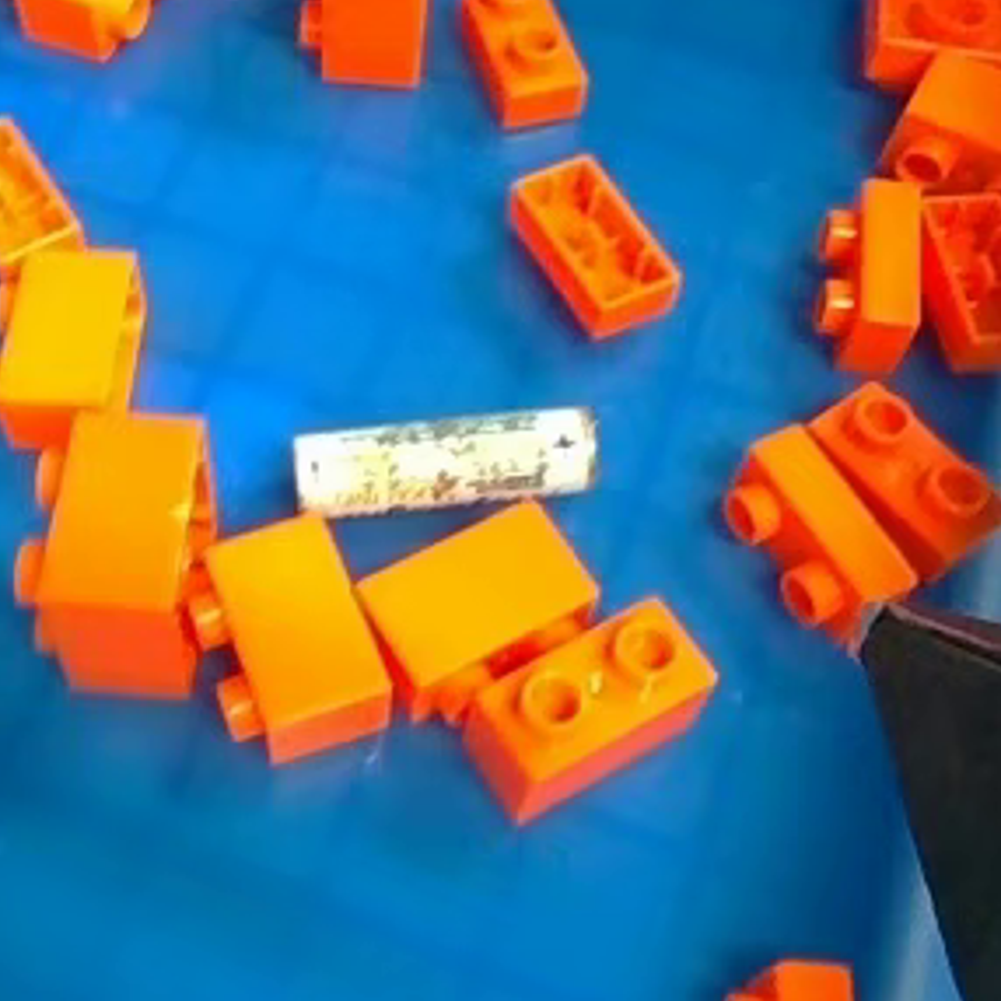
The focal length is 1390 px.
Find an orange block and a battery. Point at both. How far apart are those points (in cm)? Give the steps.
Orange block: at (274, 600), depth ≈ 19.4 cm
Battery: at (509, 453), depth ≈ 20.4 cm
Difference in the image plane ≈ 4.0 cm
Depth difference = 20.4 - 19.4 = 1.0 cm
Total distance = sqrt(difference in the image plane^2 + depth difference^2) = sqrt(4.0^2 + 1.0^2) = 4.1 cm
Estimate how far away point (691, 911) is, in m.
0.187
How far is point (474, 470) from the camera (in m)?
0.204
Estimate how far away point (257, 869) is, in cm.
19.1
